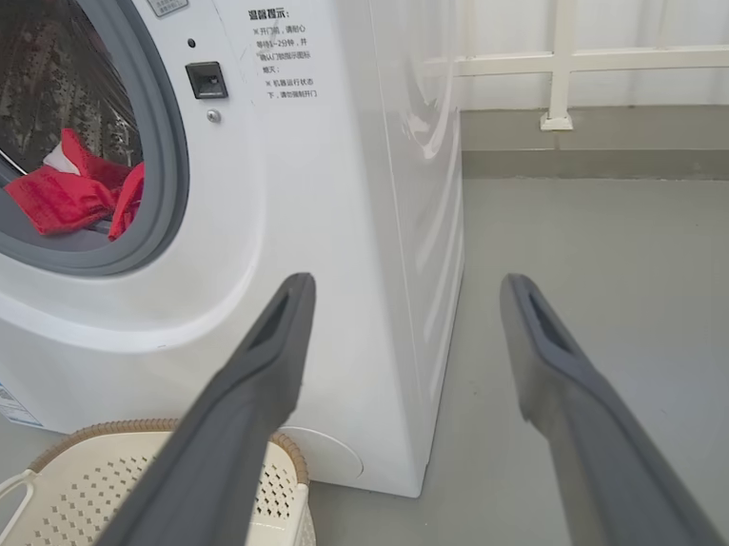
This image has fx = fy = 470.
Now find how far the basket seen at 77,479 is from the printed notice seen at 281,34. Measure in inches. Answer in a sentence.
The direct distance between the printed notice seen at 281,34 and the basket seen at 77,479 works out to 18.6 inches.
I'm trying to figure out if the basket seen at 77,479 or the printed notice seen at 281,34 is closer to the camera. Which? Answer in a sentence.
The nearer to the camera, of the basket seen at 77,479 and the printed notice seen at 281,34, is the printed notice.
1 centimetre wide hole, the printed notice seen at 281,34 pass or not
no
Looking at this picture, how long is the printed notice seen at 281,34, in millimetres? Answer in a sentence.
In real life, the printed notice seen at 281,34 is about 43 millimetres long.
